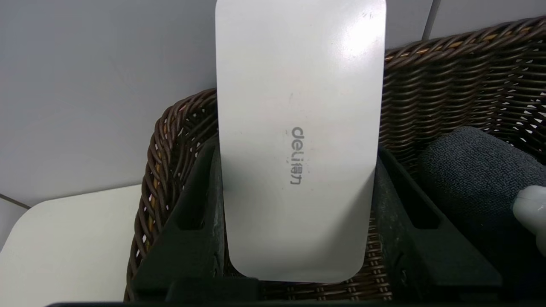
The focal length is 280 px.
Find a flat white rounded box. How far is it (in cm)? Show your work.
Pixel: (298, 85)
Edges: (219, 141), (377, 141)
Span in pixels = 377 - 219 = 158 px
True span ≈ 5.7 cm
Distance = focal length · true span / span in pixels = 280 · 5.7 / 158 = 10.1 cm
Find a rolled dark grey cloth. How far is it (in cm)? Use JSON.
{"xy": [469, 170], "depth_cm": 17.1}
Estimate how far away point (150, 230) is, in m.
0.140
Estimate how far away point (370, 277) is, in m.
0.193
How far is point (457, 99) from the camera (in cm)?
20.2
